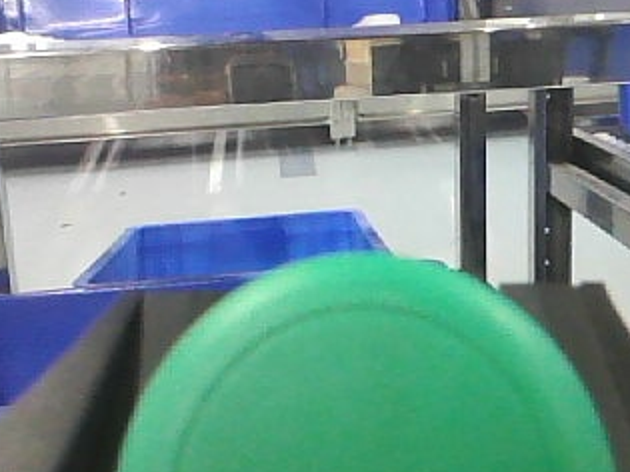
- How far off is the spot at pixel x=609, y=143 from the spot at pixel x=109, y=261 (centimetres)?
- 64.9 cm
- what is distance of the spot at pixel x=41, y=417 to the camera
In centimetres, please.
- 9.6 cm
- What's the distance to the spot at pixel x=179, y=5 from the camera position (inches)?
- 37.7 in
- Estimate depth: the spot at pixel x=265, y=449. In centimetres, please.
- 8.1 cm
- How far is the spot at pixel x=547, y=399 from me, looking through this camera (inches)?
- 3.2 in
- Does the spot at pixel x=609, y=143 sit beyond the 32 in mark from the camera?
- Yes
